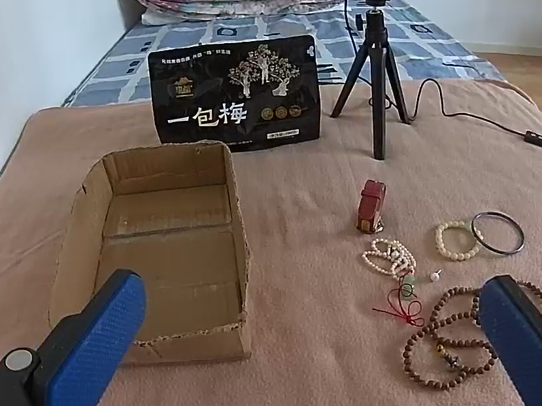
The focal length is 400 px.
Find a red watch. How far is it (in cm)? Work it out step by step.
Position in the image: (372, 203)
Opposite edges: (367, 234), (373, 180)
Size in the image = √((373 - 367)² + (234 - 180)²) = 54 px
True size ≈ 6.0 cm
Distance from the camera = focal length · true size / size in the image = 400 · 6.0 / 54 = 44.4 cm
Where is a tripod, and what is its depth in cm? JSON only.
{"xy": [376, 10], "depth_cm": 52.7}
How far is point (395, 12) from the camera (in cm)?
133.7
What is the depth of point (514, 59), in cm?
191.2
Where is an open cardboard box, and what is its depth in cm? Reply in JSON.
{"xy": [169, 252], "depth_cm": 40.8}
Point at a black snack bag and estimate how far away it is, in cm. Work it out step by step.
Position in the image: (235, 91)
Opposite edges: (152, 104), (319, 88)
Size in the image = √((319 - 152)² + (104 - 88)²) = 168 px
True size ≈ 23.7 cm
Distance from the camera = focal length · true size / size in the image = 400 · 23.7 / 168 = 56.4 cm
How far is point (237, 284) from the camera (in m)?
0.377
